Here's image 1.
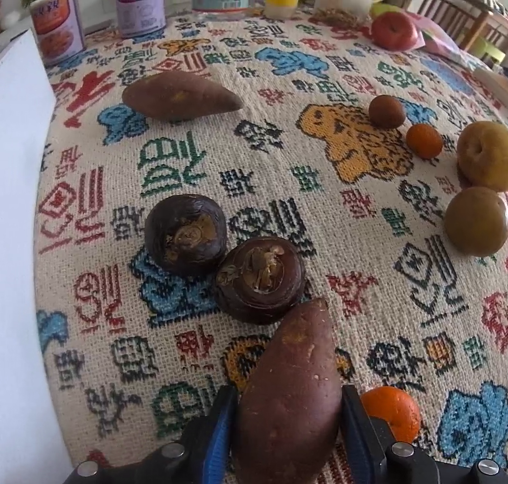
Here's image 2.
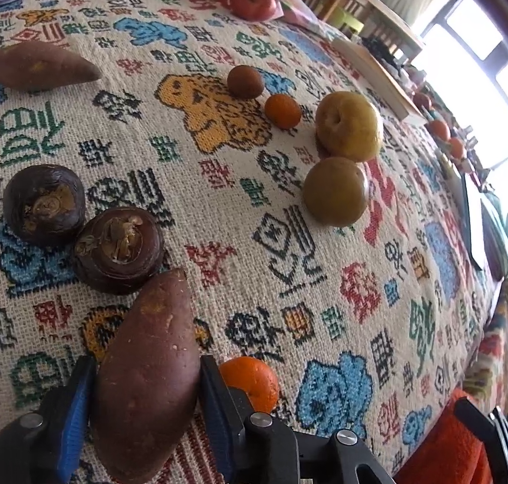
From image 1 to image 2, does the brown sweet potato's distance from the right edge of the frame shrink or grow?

grow

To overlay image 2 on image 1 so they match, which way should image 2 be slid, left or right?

right

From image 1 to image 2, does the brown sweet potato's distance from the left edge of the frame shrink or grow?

shrink

